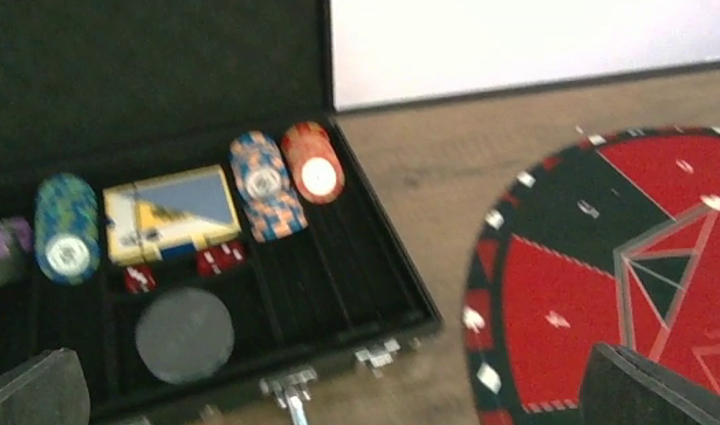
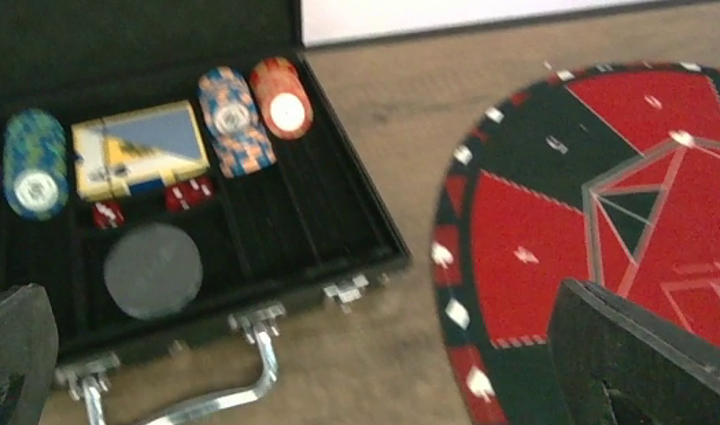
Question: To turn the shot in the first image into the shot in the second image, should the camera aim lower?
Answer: yes

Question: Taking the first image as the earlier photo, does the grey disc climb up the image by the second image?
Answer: yes

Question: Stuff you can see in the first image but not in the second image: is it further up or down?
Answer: up

